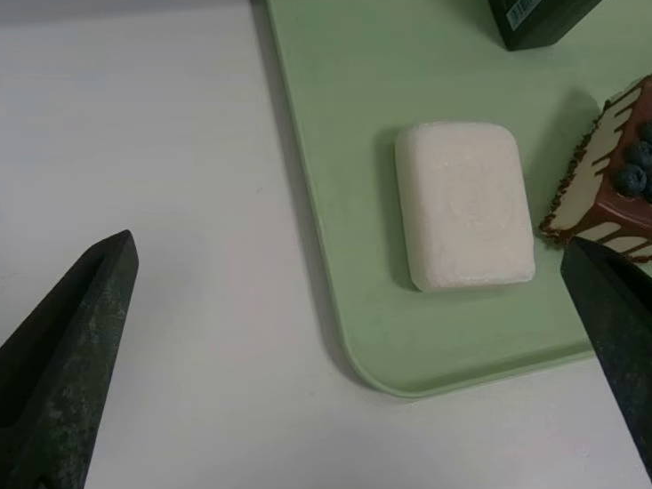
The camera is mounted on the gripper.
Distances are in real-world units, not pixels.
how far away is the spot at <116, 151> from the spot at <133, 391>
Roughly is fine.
About 12 cm.

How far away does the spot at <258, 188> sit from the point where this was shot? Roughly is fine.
About 29 cm.

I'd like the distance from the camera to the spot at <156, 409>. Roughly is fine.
About 26 cm.

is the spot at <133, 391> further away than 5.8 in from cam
Yep.

